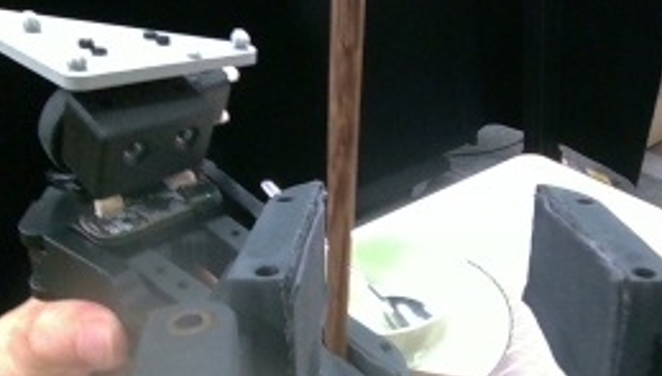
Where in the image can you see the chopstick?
[346, 118]

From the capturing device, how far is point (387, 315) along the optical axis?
423mm

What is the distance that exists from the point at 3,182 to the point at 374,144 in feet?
3.007

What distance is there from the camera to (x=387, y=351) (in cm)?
15.6

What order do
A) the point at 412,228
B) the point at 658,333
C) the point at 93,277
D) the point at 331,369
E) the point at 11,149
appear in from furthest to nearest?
the point at 11,149, the point at 412,228, the point at 93,277, the point at 331,369, the point at 658,333

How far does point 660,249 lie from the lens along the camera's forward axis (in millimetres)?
473

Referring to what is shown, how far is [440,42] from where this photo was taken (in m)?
1.601

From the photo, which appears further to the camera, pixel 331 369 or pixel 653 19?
pixel 653 19

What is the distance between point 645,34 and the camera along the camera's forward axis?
1264 millimetres

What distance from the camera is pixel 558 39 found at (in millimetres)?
1514

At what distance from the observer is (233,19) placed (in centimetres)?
128.1

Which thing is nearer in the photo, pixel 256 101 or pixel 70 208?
pixel 70 208

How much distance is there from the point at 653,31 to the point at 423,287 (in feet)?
3.752

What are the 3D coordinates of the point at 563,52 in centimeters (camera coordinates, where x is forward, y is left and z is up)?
(151.7, -65.8, 38.3)

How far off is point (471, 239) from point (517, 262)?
0.055m

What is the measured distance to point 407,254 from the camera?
1.460 ft

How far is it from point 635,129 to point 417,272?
121.8 cm

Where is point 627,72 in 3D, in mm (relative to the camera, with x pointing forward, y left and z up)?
(1352, -756, 294)
